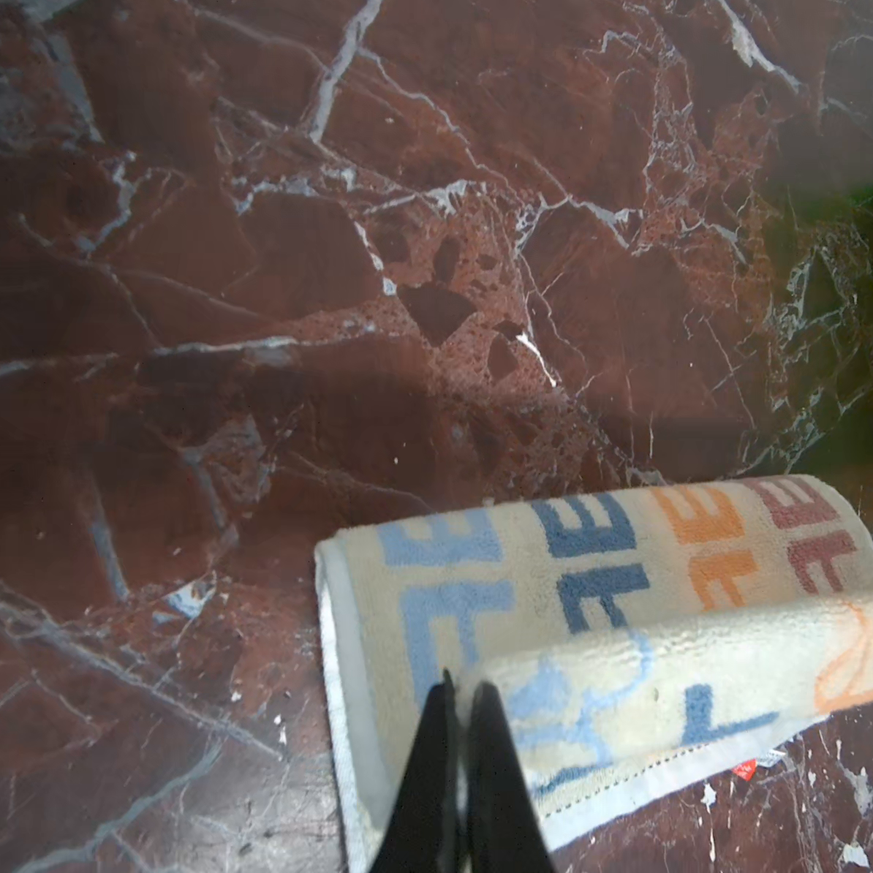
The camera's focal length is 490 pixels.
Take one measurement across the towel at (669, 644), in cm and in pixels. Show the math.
Real span ≈ 13.4 cm
Opposite edges: (650, 488), (687, 784)
Span in the image = √((687 - 650)² + (784 - 488)²) = 298 px
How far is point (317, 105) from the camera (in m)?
0.182
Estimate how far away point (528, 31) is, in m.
0.226
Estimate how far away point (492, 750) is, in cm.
7.4
